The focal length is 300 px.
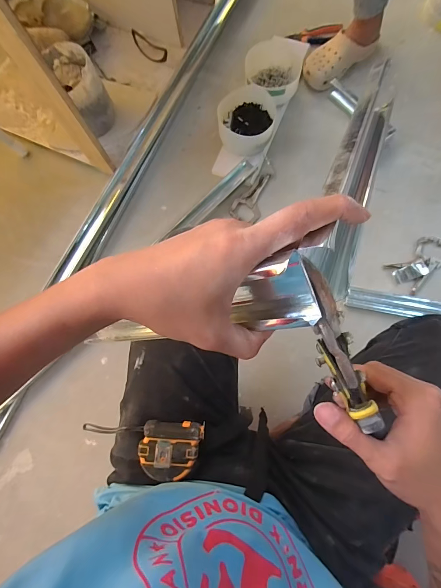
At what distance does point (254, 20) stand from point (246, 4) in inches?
2.32

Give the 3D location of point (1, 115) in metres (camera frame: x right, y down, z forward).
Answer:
(-0.666, -0.543, 0.904)

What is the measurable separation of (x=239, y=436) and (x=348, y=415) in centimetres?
24.8

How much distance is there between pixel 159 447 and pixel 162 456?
0.43 inches

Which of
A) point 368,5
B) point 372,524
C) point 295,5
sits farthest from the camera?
point 295,5

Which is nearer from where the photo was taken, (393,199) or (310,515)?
(310,515)

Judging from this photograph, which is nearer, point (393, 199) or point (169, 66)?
point (393, 199)

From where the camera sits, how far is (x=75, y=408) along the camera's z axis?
2.450 ft

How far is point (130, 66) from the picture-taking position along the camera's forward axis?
902 millimetres

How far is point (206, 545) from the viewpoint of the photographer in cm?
27.2

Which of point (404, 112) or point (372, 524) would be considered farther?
point (404, 112)

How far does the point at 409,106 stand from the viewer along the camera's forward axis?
2.562ft

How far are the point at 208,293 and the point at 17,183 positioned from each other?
92.9cm

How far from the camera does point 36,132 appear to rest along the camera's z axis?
879mm

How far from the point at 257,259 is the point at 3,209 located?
901 millimetres

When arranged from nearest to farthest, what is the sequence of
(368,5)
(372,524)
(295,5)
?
(372,524), (368,5), (295,5)

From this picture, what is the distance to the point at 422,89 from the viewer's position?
0.781 metres

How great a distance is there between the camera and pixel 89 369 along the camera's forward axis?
2.461 ft

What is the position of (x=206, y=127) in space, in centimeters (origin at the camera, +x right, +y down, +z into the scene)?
(-4.2, -48.8, 87.4)

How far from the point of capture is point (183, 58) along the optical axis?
890 mm

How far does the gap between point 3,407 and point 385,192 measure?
3.553 feet

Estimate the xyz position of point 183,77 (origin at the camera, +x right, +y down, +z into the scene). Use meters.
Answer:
(-0.109, -0.645, 0.887)

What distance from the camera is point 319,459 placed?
0.399 meters
